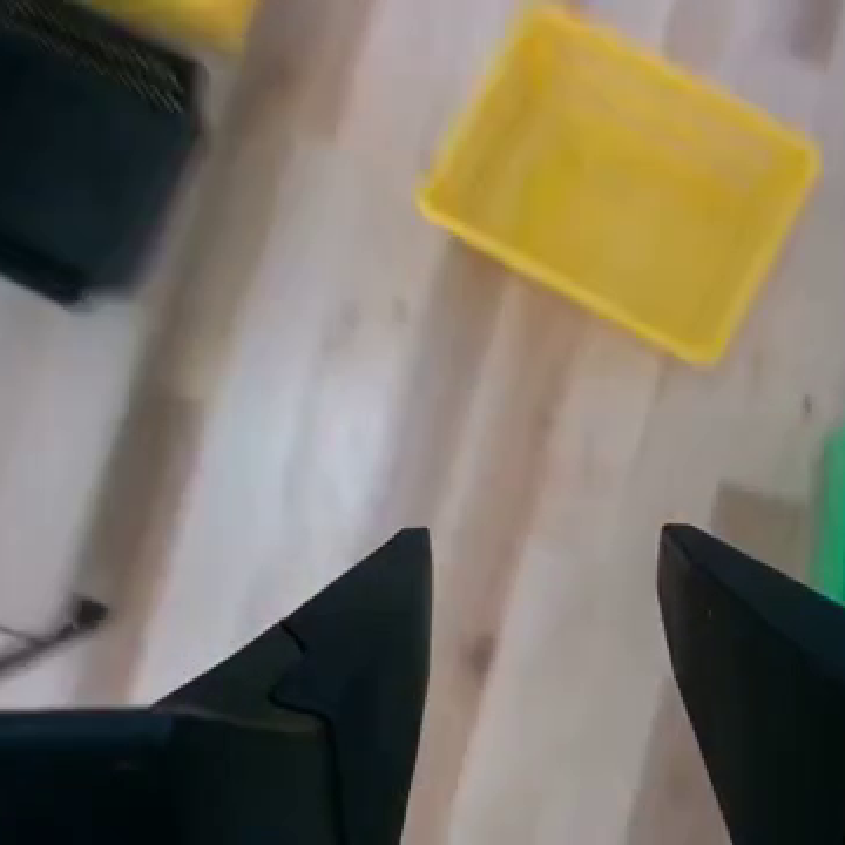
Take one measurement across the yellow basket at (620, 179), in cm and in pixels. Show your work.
True size: about 15.3 cm
Edges: (477, 102), (772, 262)
Apparent size = sqrt((772 - 477)^2 + (262 - 102)^2) = 336 px
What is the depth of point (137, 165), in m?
0.363
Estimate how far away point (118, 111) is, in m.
0.363
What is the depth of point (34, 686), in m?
0.390
